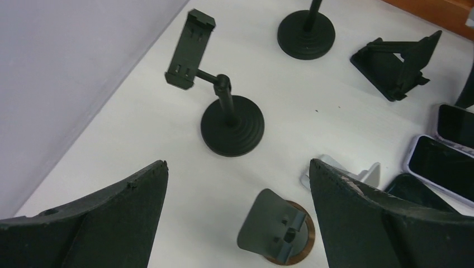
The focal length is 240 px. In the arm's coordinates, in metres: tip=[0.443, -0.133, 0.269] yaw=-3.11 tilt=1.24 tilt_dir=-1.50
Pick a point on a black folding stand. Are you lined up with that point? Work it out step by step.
Black folding stand: at (232, 123)
Going straight down, the gripper lands at: (257, 200)
Error right in the image ≈ -0.035 m
Error up in the image ≈ 0.124 m
Image right, in the arm's axes = (cos(yaw), sin(yaw)) = (cos(-3.11), sin(-3.11)) = (-1.000, -0.032)
Image up, in the arm's axes = (-sin(yaw), cos(yaw)) = (0.032, -1.000)
Move = error right · image right + error up · image up = -0.035 · (-1.000, -0.032) + 0.124 · (0.032, -1.000) = (0.039, -0.123) m
Goal = tip + move = (0.443, -0.133) + (0.039, -0.123) = (0.482, -0.256) m
Distance to move = √(0.039² + (-0.123)²) = 0.129 m
Lined up (within 0.02 m)? 0.129 ≥ 0.02, so no
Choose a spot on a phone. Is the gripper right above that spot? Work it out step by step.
Phone: at (436, 163)
Going straight down, the gripper lands at: (257, 200)
Error right in the image ≈ 0.285 m
Error up in the image ≈ 0.051 m
Image right, in the arm's axes = (cos(yaw), sin(yaw)) = (cos(-3.11), sin(-3.11)) = (-1.000, -0.032)
Image up, in the arm's axes = (-sin(yaw), cos(yaw)) = (0.032, -1.000)
Move = error right · image right + error up · image up = 0.285 · (-1.000, -0.032) + 0.051 · (0.032, -1.000) = (-0.283, -0.060) m
Goal = tip + move = (0.443, -0.133) + (-0.283, -0.060) = (0.160, -0.193) m
Distance to move = √((-0.283)² + (-0.060)²) = 0.289 m
Lined up (within 0.02 m)? 0.289 ≥ 0.02, so no
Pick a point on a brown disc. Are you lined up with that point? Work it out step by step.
Brown disc: at (311, 231)
Going straight down, the gripper lands at: (257, 200)
Error right in the image ≈ 0.081 m
Error up in the image ≈ -0.048 m
Image right, in the arm's axes = (cos(yaw), sin(yaw)) = (cos(-3.11), sin(-3.11)) = (-1.000, -0.032)
Image up, in the arm's axes = (-sin(yaw), cos(yaw)) = (0.032, -1.000)
Move = error right · image right + error up · image up = 0.081 · (-1.000, -0.032) + (-0.048) · (0.032, -1.000) = (-0.083, 0.045) m
Goal = tip + move = (0.443, -0.133) + (-0.083, 0.045) = (0.360, -0.088) m
Distance to move = √((-0.083)² + 0.045²) = 0.094 m
Lined up (within 0.02 m)? 0.094 ≥ 0.02, so no
